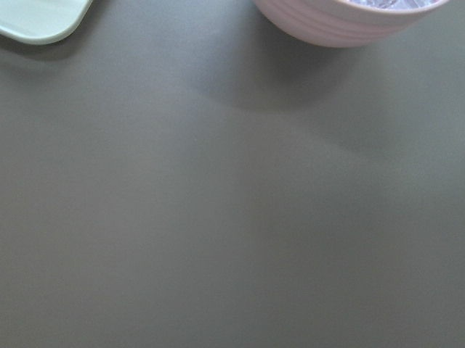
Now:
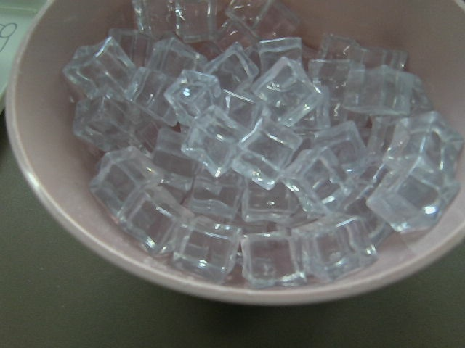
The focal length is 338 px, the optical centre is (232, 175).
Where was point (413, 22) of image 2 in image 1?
out of view
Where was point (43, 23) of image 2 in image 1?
out of view
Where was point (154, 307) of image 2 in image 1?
[246, 47]
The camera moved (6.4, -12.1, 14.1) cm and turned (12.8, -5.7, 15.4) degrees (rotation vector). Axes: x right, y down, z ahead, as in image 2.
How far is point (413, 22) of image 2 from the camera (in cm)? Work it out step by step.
Same point in image 1: out of view, so can't triangulate
Depth ~ 17.7 cm
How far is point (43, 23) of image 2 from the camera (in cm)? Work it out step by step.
Same point in image 1: out of view, so can't triangulate
Depth ~ 15.6 cm
